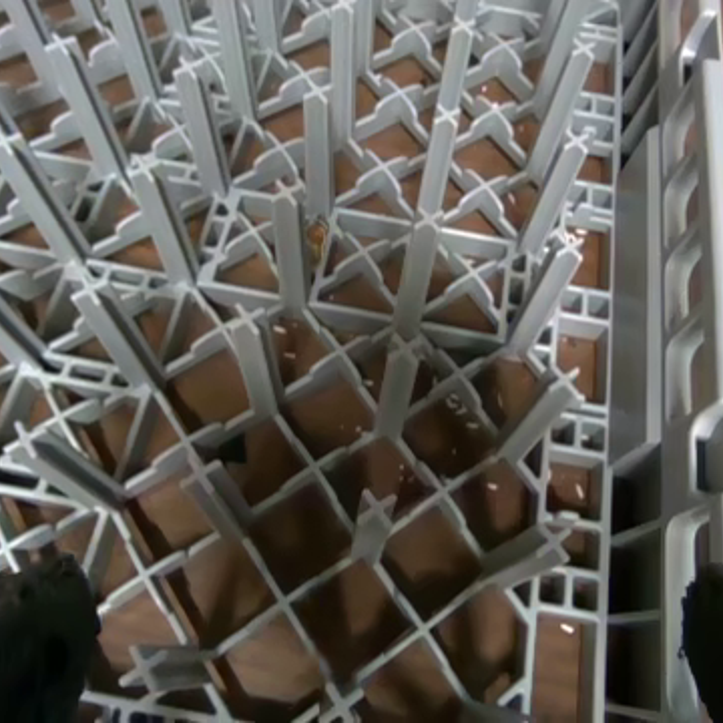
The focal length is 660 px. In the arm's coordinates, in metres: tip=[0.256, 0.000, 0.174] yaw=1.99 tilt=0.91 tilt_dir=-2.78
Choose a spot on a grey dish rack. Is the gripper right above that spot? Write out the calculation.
Grey dish rack: at (332, 322)
Where the gripper would land: (345, 647)
Error right in the picture ≈ -0.012 m
Error up in the picture ≈ 0.140 m
Picture right, in the arm's axes = (cos(yaw), sin(yaw)) = (cos(1.99), sin(1.99)) = (-0.407, 0.913)
Picture up, in the arm's axes = (-sin(yaw), cos(yaw)) = (-0.913, -0.407)
Move = error right * picture right + error up * picture up = -0.012 * (-0.407, 0.913) + 0.140 * (-0.913, -0.407) = (-0.123, -0.068) m
Target = tip + move = (0.256, 0.000) + (-0.123, -0.068) = (0.133, -0.068) m
Length of the move = sqrt((-0.123)^2 + (-0.068)^2) = 0.141 m
Lined up (within 0.02 m)? 0.141 >= 0.02, so no
